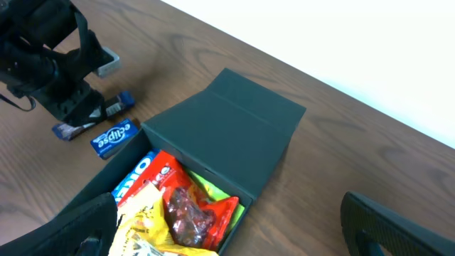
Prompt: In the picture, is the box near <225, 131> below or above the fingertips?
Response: above

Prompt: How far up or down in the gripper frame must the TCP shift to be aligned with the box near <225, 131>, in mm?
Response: down by 103mm

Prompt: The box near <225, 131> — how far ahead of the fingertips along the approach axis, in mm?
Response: 291mm

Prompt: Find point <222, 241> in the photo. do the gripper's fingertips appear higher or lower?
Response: higher

